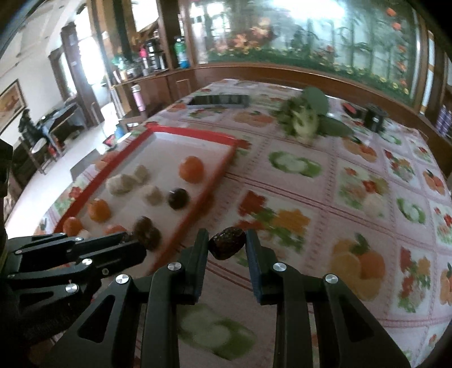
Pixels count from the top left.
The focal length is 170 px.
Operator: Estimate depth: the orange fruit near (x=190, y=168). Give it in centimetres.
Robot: 22.3 cm.
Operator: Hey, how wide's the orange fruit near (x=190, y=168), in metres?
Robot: 0.033 m.
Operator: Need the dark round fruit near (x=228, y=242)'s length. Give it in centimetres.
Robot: 2.7 cm.
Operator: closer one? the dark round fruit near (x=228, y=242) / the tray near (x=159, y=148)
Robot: The dark round fruit.
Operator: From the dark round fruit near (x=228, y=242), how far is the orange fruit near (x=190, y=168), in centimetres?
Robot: 13.6 cm.
